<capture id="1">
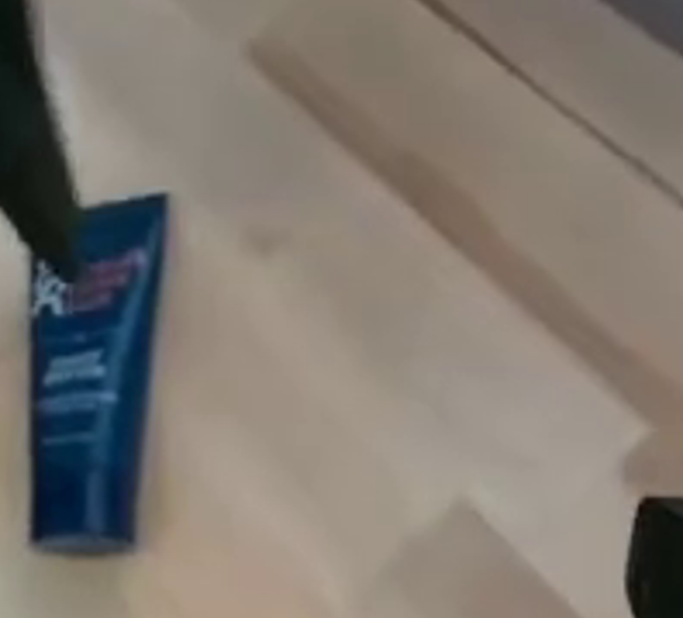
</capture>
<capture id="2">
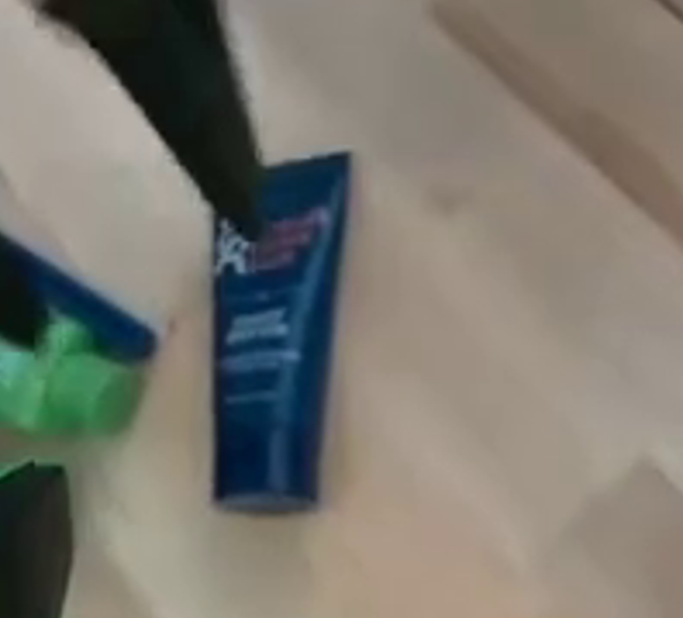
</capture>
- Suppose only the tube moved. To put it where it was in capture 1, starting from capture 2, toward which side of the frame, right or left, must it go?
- left
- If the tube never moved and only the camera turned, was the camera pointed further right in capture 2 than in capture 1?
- no
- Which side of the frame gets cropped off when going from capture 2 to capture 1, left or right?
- left
